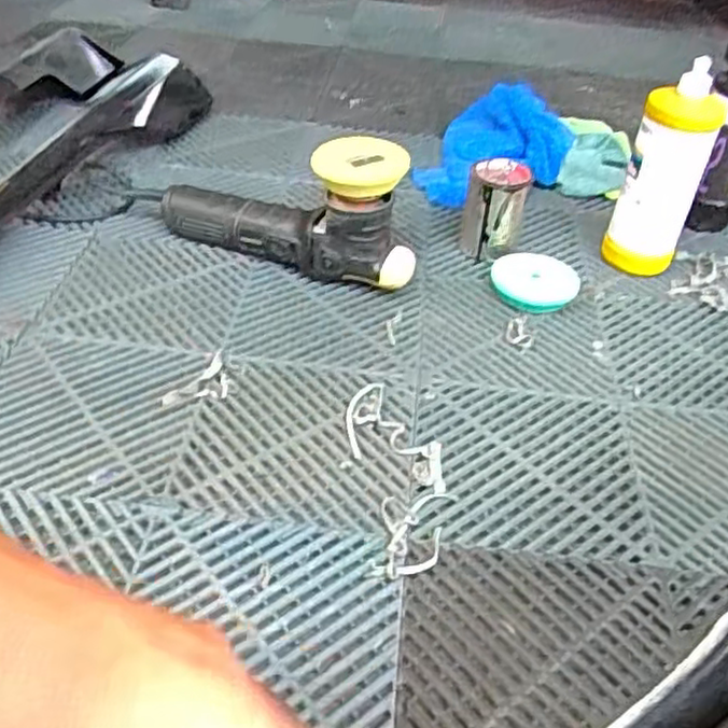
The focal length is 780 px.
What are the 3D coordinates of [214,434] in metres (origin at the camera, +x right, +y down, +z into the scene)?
(-0.133, 0.063, 0.691)

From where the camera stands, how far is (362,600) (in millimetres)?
571

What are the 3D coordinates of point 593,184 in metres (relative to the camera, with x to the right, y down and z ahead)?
(0.324, -0.253, 1.094)

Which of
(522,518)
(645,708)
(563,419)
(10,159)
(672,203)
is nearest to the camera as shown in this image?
(645,708)

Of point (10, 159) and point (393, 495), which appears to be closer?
point (393, 495)

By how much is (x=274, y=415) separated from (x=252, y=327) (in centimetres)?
14.2

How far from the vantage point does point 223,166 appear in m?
1.092

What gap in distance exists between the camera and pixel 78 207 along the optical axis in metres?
0.973

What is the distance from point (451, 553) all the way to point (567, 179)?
2.176 ft

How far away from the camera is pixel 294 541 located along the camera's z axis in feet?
1.992

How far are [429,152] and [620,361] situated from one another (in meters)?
0.536

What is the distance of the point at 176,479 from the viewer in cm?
64.7

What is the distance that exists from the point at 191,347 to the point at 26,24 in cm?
132.1

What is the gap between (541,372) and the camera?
79.3 cm

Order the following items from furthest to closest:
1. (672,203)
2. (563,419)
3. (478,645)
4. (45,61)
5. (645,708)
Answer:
(45,61), (672,203), (563,419), (478,645), (645,708)

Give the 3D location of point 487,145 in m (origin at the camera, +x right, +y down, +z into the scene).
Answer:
(0.178, -0.315, 1.122)

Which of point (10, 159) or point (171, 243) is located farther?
point (10, 159)

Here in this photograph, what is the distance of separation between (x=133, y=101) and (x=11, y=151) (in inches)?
7.56

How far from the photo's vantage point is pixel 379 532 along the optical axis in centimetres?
61.6

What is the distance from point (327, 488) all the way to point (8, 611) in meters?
0.450

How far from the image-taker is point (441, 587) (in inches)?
23.13

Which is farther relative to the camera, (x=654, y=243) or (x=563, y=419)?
(x=654, y=243)

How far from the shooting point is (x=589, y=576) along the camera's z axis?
601 millimetres
